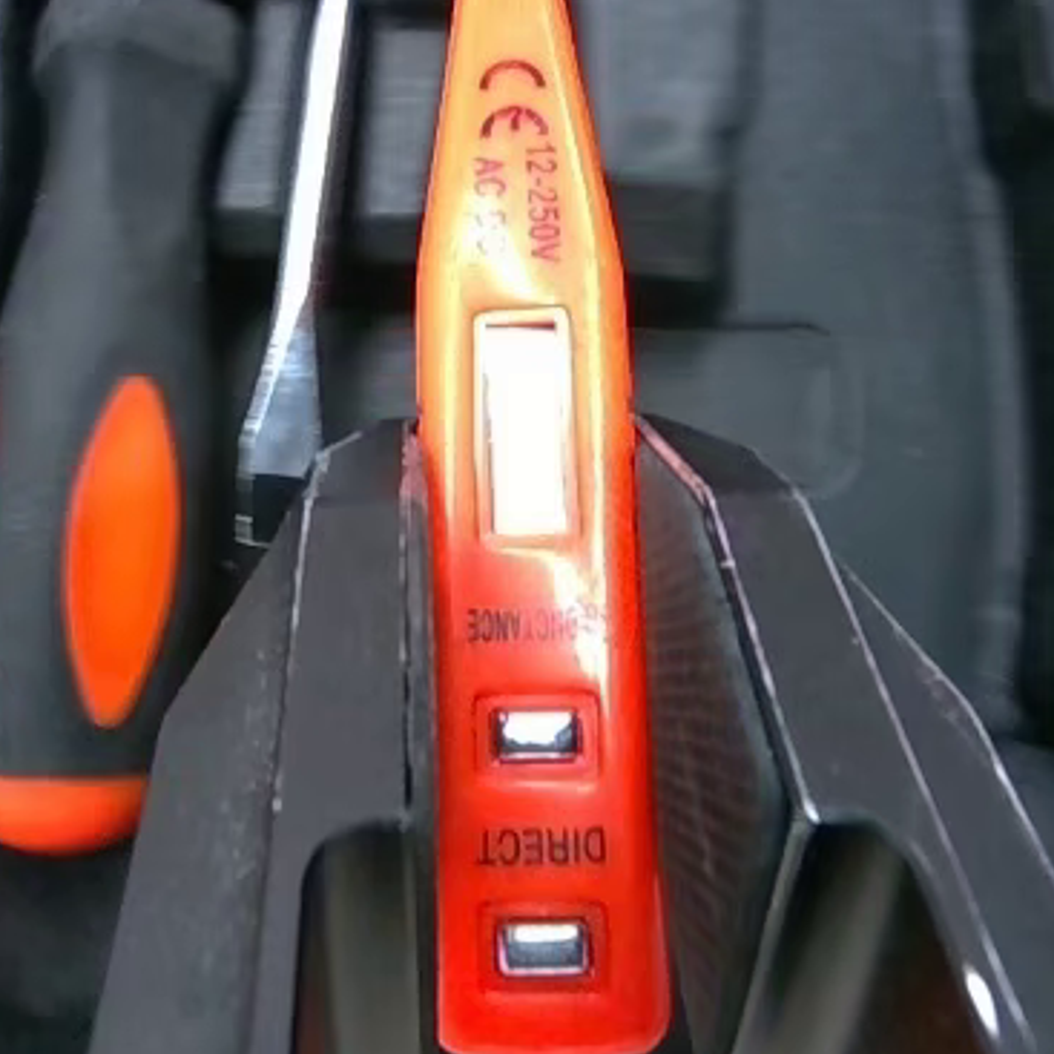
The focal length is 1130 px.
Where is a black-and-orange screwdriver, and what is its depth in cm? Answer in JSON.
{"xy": [549, 877], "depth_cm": 8.3}
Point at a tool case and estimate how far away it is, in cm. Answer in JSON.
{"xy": [957, 245], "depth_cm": 12.7}
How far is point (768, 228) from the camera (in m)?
0.127
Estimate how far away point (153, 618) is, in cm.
10.4
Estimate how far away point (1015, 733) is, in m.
0.116
